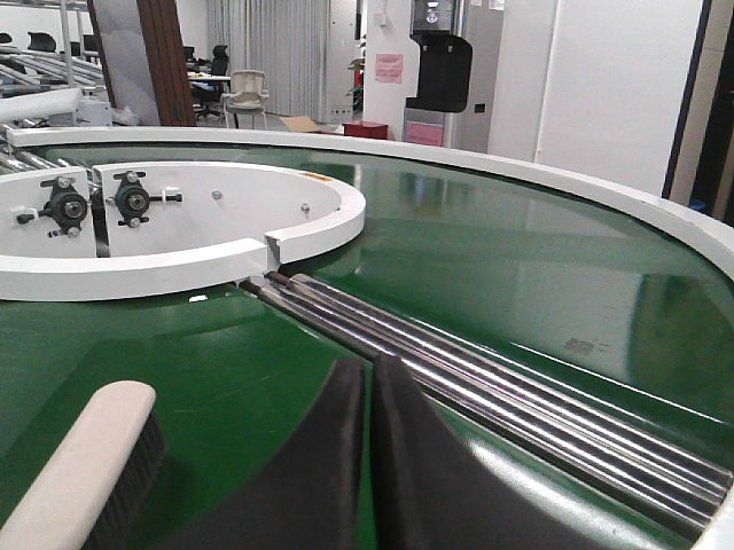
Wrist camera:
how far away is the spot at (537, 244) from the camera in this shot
84.8 cm.

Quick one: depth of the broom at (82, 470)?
27.6 cm.

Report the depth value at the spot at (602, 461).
39.2 cm.

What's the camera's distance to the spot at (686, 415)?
45.1 cm.

